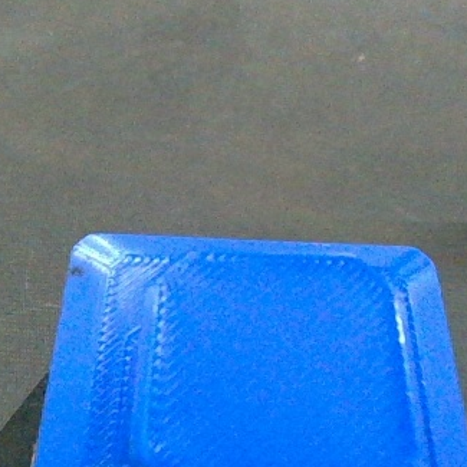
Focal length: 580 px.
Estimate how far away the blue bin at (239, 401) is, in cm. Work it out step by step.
Physical span ≈ 4.5 cm
Edges: (46, 401), (461, 401)
Apparent span = 461 - 46 = 415 px
Depth = focal length · physical span / apparent span = 580 · 4.5 / 415 = 6.3 cm
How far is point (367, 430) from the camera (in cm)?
6.1
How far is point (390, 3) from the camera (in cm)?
50.4
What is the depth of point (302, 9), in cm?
50.5
